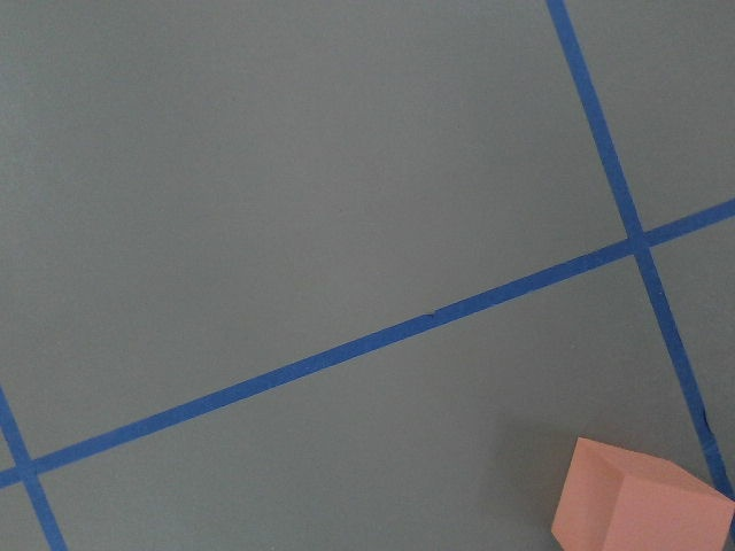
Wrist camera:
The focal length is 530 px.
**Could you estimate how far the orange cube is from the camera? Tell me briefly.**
From where the picture was taken, the orange cube is about 264 millimetres away.

